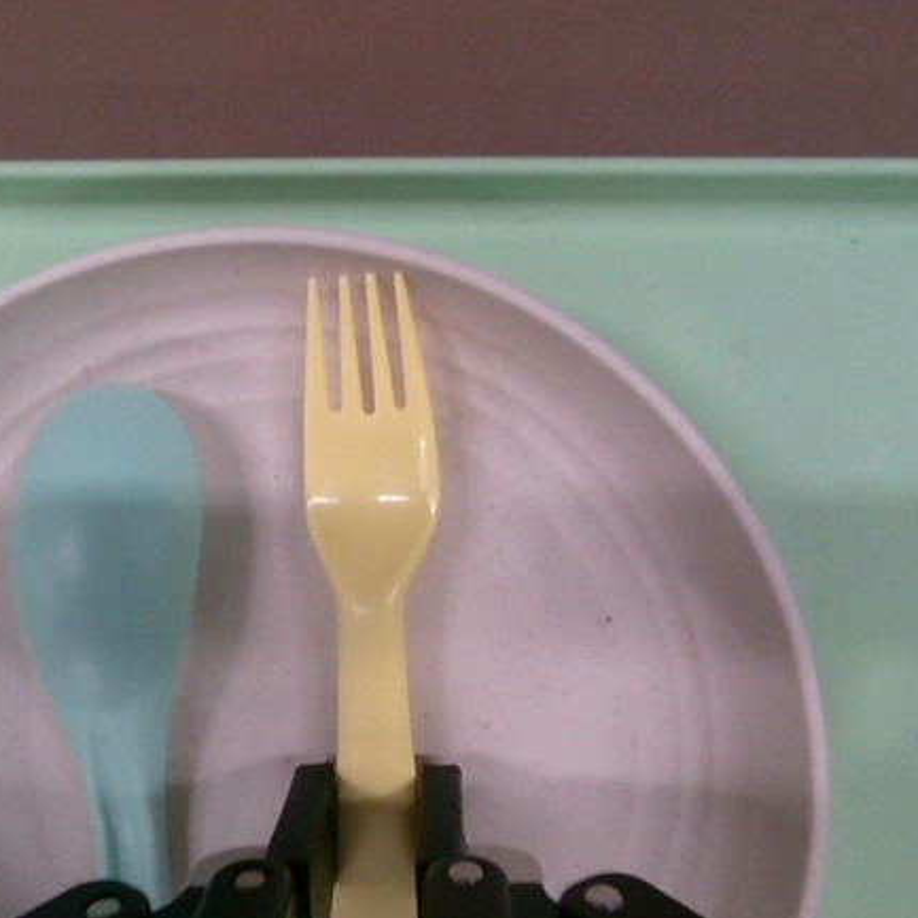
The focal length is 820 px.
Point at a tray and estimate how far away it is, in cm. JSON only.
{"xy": [876, 329], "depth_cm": 16.3}
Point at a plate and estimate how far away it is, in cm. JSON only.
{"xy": [611, 666], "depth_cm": 16.3}
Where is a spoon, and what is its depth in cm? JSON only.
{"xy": [109, 514], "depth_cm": 14.3}
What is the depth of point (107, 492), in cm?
14.3
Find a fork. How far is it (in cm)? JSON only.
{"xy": [372, 467], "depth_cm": 15.0}
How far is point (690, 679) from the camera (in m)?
0.164
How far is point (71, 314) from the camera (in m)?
0.144
